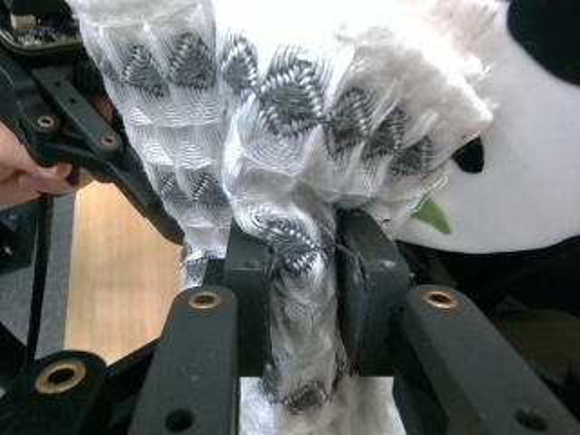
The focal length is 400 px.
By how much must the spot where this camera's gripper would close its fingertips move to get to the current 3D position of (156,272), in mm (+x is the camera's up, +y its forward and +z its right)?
(-47, 262, -131)

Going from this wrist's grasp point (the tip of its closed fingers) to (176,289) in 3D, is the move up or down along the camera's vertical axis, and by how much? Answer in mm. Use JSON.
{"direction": "down", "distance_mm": 60}

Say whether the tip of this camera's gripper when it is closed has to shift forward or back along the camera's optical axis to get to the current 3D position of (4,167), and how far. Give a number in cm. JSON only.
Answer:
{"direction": "forward", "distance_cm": 7.9}

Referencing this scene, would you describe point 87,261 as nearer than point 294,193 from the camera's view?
No

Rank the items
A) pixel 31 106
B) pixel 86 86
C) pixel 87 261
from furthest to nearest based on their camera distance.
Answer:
pixel 87 261 → pixel 86 86 → pixel 31 106

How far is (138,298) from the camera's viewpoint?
36.2 cm

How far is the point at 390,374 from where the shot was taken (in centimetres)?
7.9

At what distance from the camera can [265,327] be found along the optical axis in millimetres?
76

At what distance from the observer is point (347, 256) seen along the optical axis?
0.079 meters

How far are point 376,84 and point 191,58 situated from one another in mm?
34

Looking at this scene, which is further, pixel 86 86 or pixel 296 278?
pixel 86 86

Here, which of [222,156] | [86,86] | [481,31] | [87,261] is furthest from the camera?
[87,261]

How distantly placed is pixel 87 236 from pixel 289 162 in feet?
1.342

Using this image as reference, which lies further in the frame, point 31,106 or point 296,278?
point 31,106

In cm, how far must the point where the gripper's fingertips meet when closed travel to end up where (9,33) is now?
14.4

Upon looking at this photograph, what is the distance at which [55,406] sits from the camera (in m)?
0.049

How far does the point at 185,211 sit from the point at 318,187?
1.34 inches

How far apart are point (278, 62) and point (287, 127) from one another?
0.035 ft

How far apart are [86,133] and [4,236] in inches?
55.78

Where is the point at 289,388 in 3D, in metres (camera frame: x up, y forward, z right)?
(-0.037, 0.084, 0.000)

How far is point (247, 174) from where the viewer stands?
0.242ft

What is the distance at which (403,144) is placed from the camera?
3.04 inches

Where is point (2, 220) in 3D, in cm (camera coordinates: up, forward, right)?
(-0.9, 132.4, -101.4)

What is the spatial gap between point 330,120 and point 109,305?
0.357 metres

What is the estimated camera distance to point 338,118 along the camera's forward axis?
0.223 ft

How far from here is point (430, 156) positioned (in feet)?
0.258

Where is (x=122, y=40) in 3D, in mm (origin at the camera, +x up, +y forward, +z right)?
(33, 71, -31)
